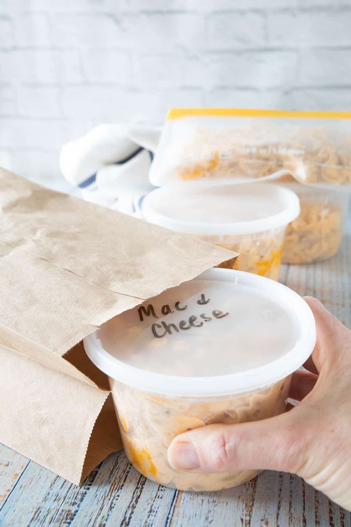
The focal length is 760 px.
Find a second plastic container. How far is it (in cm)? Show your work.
Pixel: (229, 219)
Edges: (145, 197), (284, 232)
Size in pixels = sqrt((284 - 145)^2 + (232 - 197)^2) = 143 px
Actual size ≈ 10.7 cm
Depth = focal length * actual size / size in pixels = 760 * 10.7 / 143 = 56.9 cm
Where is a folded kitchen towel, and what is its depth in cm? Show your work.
Pixel: (112, 164)
Edges: (63, 175), (152, 157)
Size in pixels = sqrt((152 - 63)^2 + (175 - 157)^2) = 91 px
Actual size ≈ 8.5 cm
Depth = focal length * actual size / size in pixels = 760 * 8.5 / 91 = 71.0 cm
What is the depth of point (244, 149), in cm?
61.4
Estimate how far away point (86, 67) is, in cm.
82.7
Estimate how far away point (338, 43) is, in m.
0.715
